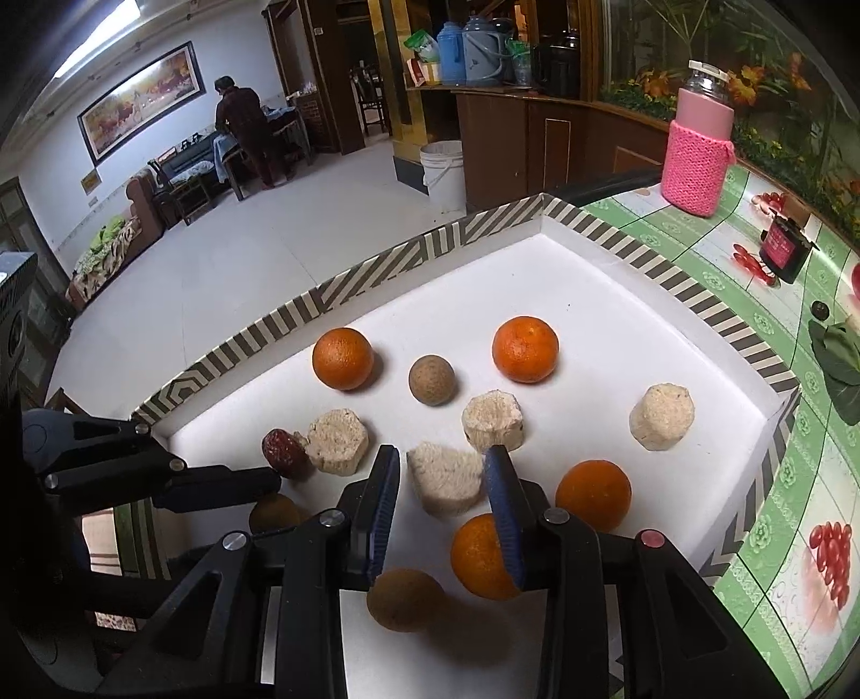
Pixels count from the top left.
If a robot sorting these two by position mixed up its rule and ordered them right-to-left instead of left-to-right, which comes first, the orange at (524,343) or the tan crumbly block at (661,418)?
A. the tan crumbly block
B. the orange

A. the tan crumbly block

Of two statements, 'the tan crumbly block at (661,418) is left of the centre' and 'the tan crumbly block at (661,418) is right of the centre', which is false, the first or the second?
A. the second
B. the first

B. the first

